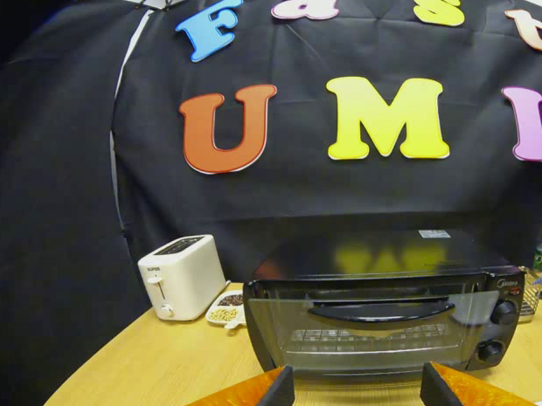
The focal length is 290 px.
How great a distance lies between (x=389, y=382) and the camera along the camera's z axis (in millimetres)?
264

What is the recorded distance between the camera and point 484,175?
61.4cm

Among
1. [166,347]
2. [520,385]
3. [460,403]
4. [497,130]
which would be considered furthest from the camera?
[497,130]

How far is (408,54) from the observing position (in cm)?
66.7

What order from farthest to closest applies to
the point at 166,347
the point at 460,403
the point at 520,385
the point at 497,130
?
the point at 497,130
the point at 166,347
the point at 520,385
the point at 460,403

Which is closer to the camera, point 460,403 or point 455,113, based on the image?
point 460,403

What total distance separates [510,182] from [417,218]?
32.3 cm

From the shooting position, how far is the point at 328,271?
0.287 meters

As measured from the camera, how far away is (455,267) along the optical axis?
245 millimetres

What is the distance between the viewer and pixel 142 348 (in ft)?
1.486

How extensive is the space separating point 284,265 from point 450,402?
0.267m

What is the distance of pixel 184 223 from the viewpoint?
87.8 centimetres

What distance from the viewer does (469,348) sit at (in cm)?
22.3

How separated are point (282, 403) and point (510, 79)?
1022mm

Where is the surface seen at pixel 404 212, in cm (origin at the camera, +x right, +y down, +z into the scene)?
(35.9, 2.3, 69.6)

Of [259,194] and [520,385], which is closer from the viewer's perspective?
[520,385]

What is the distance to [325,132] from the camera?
2.459 feet

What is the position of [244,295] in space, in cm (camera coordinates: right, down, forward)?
(-3.4, 11.4, 29.7)

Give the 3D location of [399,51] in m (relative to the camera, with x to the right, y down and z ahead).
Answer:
(0.328, -0.548, 0.675)

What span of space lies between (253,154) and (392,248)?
557 millimetres

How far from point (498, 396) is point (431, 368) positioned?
0.151ft

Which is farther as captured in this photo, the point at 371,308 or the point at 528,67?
the point at 528,67

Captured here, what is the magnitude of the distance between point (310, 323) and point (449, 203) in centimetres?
61.0
